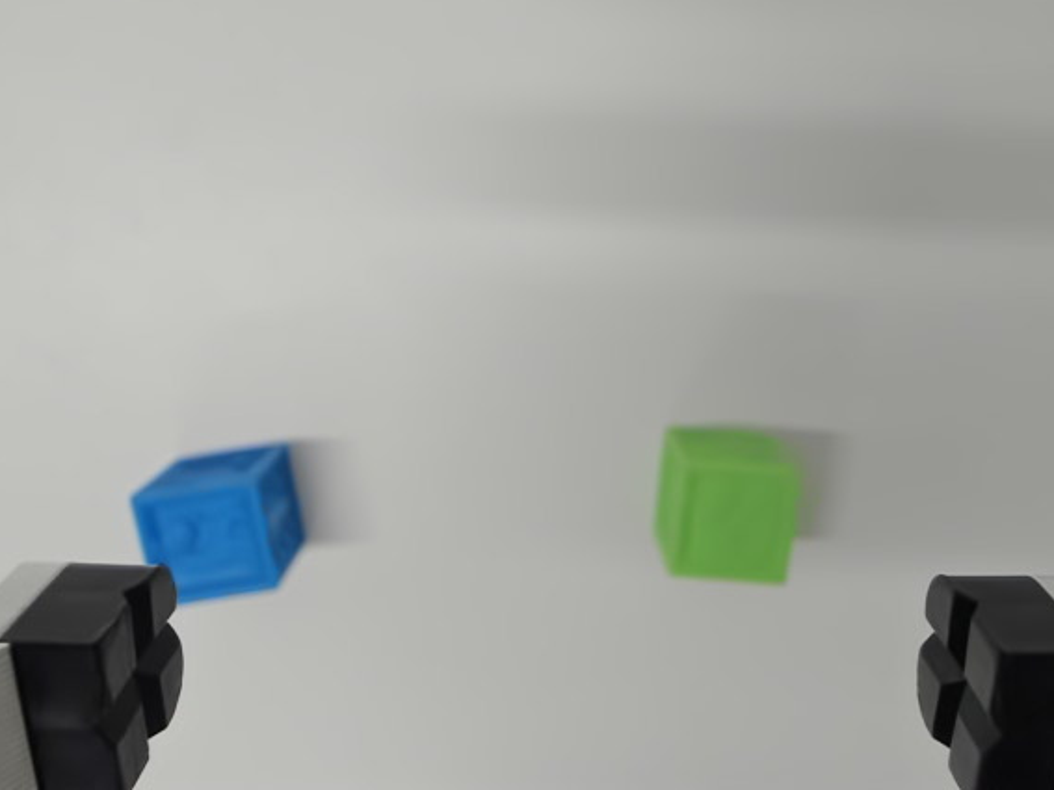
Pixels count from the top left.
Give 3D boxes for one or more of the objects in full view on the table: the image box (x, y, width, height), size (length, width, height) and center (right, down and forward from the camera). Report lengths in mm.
1. blue block: [132, 444, 173, 158], [57, 56, 59], [-134, 54, 443] mm
2. green block: [656, 428, 143, 156], [58, 57, 53], [91, 47, 441] mm

